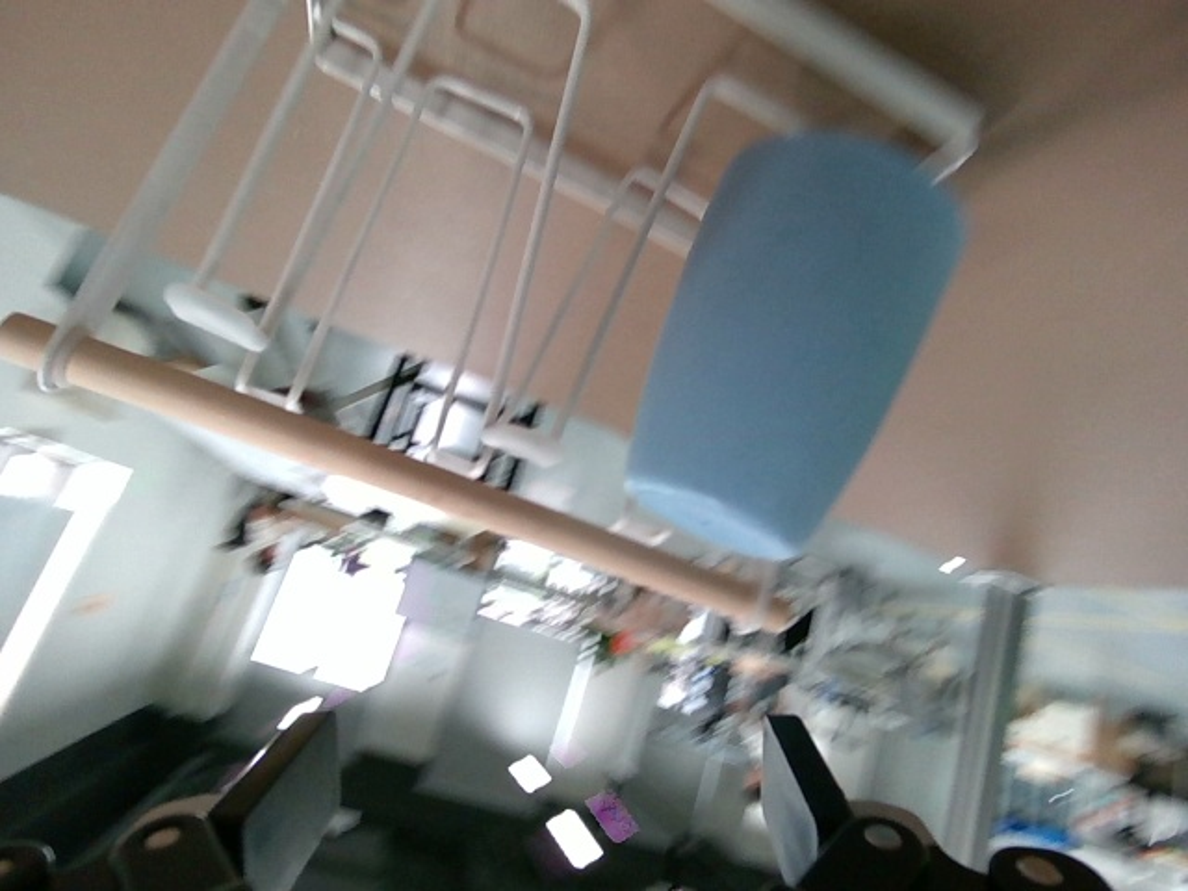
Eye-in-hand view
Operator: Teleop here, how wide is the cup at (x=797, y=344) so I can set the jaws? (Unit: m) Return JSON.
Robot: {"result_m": 0.067}
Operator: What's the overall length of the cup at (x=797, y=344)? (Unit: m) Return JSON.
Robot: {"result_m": 0.115}
